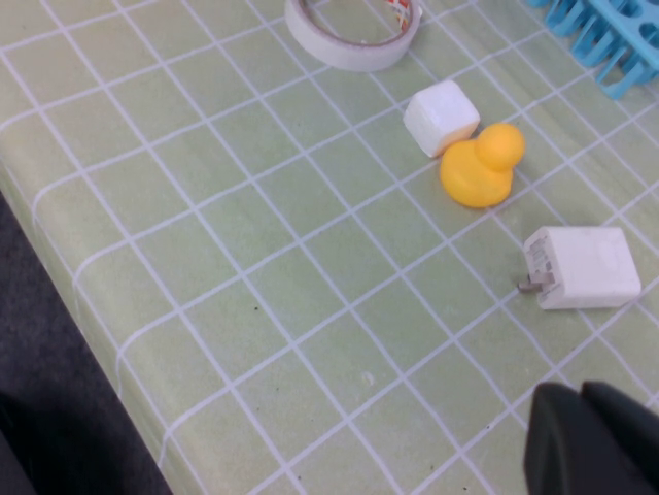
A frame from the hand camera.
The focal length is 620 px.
Need depth of the spot at pixel (342, 44) from the camera.
Answer: About 425 mm.
Could you estimate how far the spot at pixel (408, 470) is from the camera?
Answer: About 326 mm.
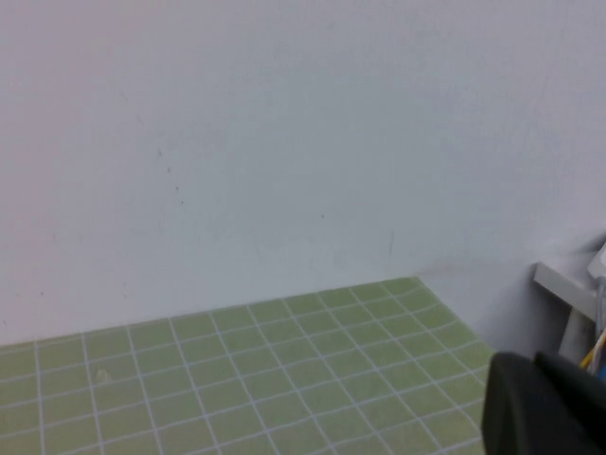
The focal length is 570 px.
Need depth of the spot at pixel (523, 396) from the camera.
Answer: About 92 mm.
Could you estimate how far the spot at pixel (29, 164) is from the camera?
Answer: About 523 mm.
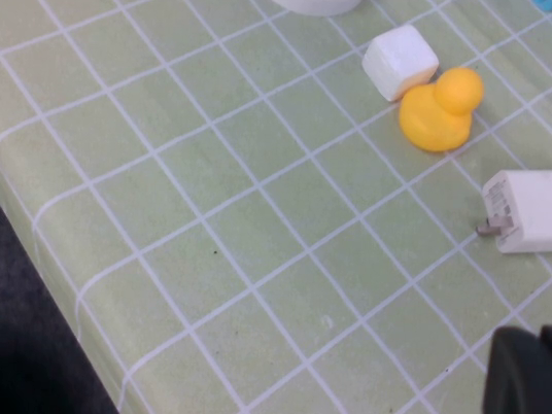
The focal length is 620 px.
Need depth of the spot at pixel (154, 41) from the camera.
Answer: About 397 mm.
Could you estimate how far the spot at pixel (345, 114) is from the camera?
Answer: About 409 mm.
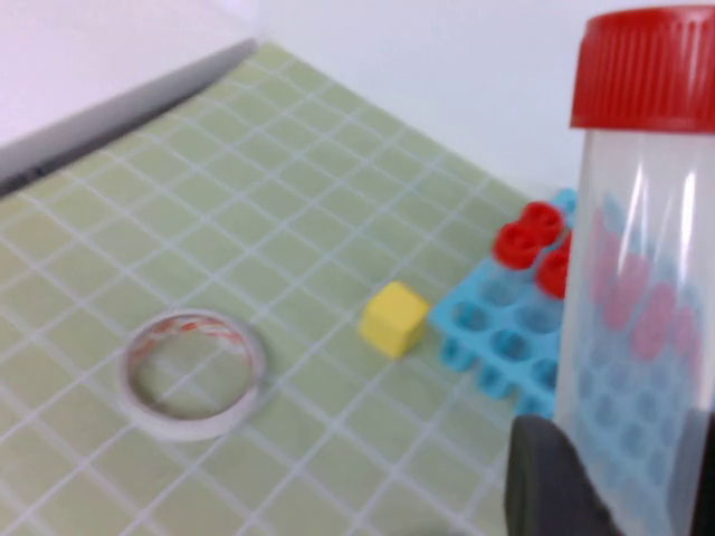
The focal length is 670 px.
Need depth of the spot at pixel (455, 427) from the camera.
Answer: About 478 mm.
Could you estimate how far the spot at pixel (260, 424) is from the camera?
Answer: About 454 mm.
